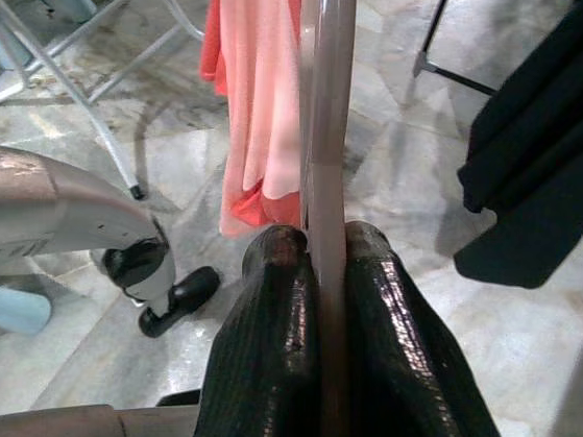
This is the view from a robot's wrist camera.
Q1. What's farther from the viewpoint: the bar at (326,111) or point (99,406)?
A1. My answer is point (99,406).

